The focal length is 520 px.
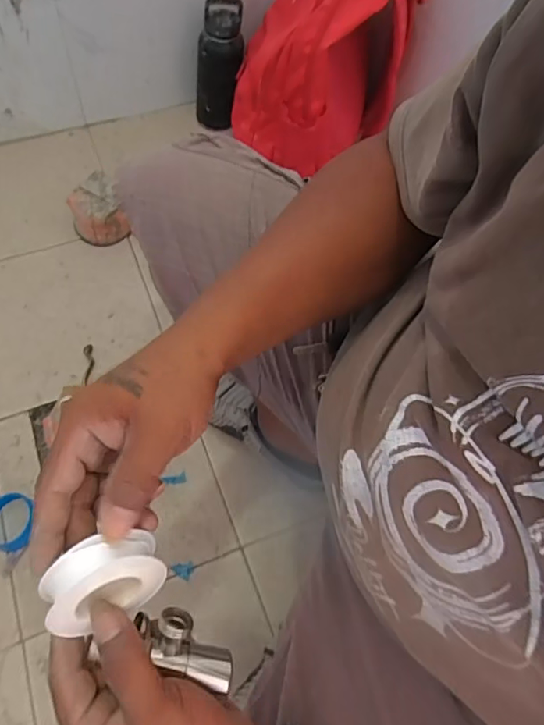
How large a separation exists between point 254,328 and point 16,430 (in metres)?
0.601

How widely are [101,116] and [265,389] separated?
87.1cm

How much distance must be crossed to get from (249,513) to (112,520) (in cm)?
52.2

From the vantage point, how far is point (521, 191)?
0.222m

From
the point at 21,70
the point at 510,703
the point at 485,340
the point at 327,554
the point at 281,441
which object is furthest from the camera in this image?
the point at 21,70

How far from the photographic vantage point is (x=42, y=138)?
3.366 feet

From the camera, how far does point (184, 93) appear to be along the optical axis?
1.118 m

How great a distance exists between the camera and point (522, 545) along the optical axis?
266 millimetres

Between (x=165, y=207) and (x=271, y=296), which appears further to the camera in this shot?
(x=165, y=207)

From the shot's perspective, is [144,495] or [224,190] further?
[224,190]

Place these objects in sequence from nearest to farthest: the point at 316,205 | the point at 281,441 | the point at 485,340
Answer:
1. the point at 485,340
2. the point at 316,205
3. the point at 281,441

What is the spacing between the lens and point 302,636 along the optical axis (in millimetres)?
415

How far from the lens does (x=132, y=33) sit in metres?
0.948

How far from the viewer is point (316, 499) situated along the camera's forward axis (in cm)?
80.7

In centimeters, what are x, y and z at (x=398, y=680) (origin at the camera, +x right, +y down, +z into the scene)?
(8.1, 20.6, 37.7)

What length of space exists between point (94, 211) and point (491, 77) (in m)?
0.773

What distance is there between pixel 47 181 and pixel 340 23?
61.7 cm

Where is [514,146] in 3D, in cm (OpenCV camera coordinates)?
(11.0, -10.0, 23.6)

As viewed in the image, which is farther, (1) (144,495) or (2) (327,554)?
(2) (327,554)

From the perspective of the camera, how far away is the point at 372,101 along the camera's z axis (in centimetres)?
96.8

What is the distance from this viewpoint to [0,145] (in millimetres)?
1003

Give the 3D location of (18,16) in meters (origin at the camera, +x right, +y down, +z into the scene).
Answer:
(-0.456, -0.621, 0.822)

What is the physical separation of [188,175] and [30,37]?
2.247 ft
